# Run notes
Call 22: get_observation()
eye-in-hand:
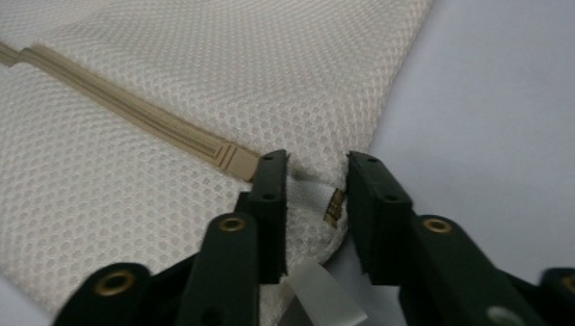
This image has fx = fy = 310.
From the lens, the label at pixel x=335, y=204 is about ten centimetres away.
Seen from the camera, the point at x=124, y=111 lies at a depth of thirteen centimetres.
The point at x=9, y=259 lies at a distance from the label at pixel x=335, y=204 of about eleven centimetres.
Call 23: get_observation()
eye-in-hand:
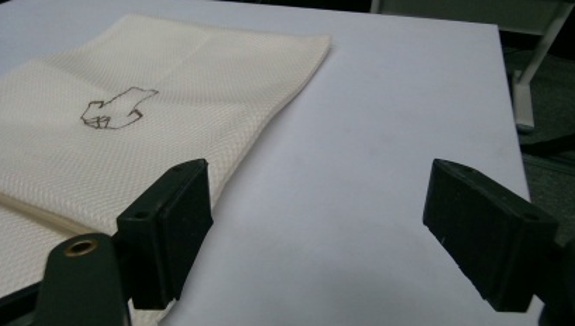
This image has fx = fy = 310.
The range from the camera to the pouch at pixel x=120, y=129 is twenty-five centimetres.
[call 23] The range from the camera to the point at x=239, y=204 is twenty centimetres.
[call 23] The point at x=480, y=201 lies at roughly eight centimetres from the camera.
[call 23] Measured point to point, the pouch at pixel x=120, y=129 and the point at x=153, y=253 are twenty-two centimetres apart.
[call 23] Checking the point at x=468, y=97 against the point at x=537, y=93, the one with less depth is the point at x=468, y=97.
